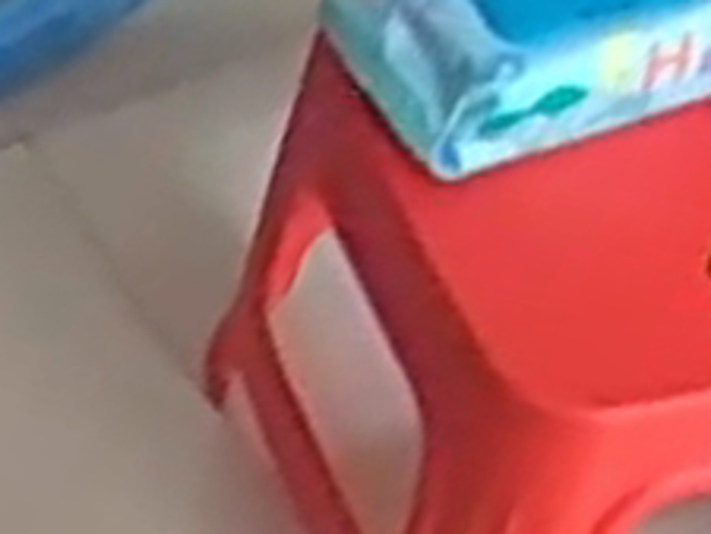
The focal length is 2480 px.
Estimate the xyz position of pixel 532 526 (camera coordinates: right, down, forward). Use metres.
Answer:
(0.075, 0.109, 1.049)

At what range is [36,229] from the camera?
134.0 cm

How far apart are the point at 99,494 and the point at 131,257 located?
0.429 feet

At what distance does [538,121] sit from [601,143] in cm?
4.1

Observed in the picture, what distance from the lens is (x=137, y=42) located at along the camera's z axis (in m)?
1.376

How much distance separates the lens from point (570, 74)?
3.264 feet

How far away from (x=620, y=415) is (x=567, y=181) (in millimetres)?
113

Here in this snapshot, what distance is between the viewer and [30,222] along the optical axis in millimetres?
1341

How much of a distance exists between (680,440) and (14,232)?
479 millimetres

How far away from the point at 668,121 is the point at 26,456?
448mm

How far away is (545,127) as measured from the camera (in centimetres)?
100.9

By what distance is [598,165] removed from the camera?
1033 millimetres

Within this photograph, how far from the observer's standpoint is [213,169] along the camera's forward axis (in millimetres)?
1368

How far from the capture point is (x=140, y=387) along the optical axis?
1.341 metres

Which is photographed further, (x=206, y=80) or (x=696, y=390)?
(x=206, y=80)

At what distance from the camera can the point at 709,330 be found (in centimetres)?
99.8

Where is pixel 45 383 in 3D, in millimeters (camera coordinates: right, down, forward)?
(-166, 63, 1328)

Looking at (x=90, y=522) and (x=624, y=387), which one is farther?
(x=90, y=522)

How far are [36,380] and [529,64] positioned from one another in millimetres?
437

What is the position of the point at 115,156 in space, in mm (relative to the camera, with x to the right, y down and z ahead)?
(-132, -61, 1359)
